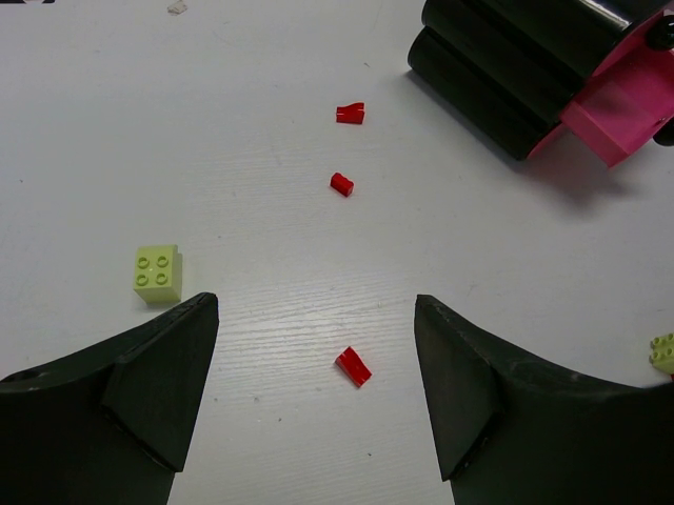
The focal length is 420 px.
Operator: Left or right of the claw is the yellow-green lego seen at x=158, y=276?
A: right B: left
Robot: B
Operator: Is the target, the red lego seen at x=350, y=362, left or right of where the fingers are?
A: right B: left
Robot: A
Operator: What's the approach distance from the fingertips to the yellow-green lego seen at x=158, y=276?
A: 13 cm B: 8 cm
Robot: A
